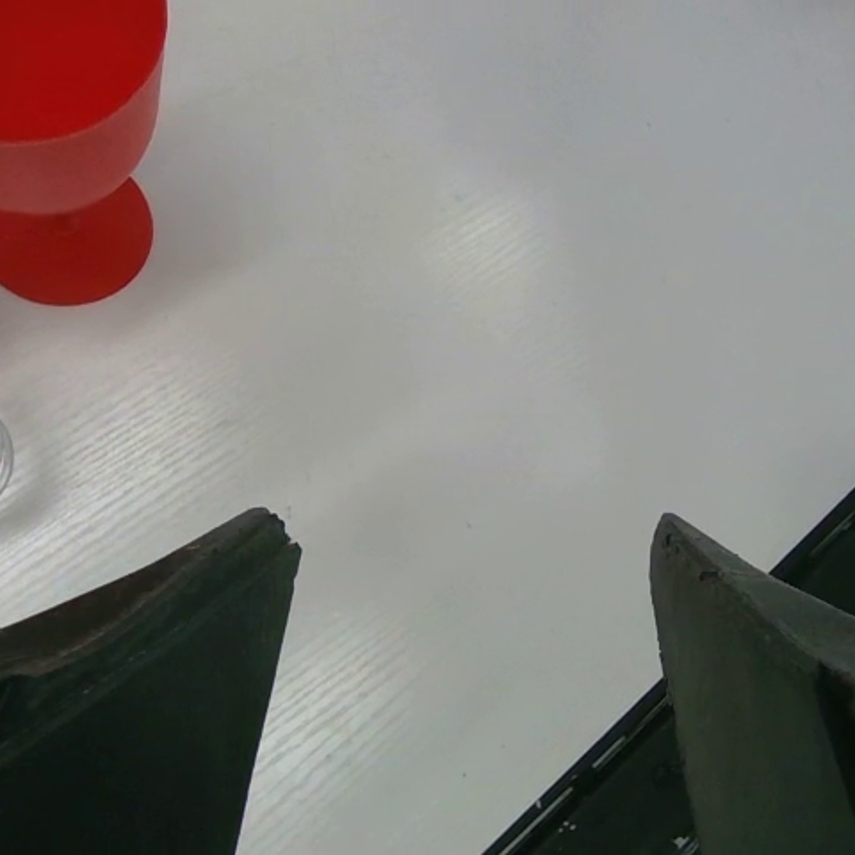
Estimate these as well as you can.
Suppose the image were accidentally flipped top-to-bottom. On which side of centre would the red cup at (6, 88) then be, left or right? Left.
Going by the picture, should the red cup at (6, 88) be shifted left or right to make it more off-centre? Left.
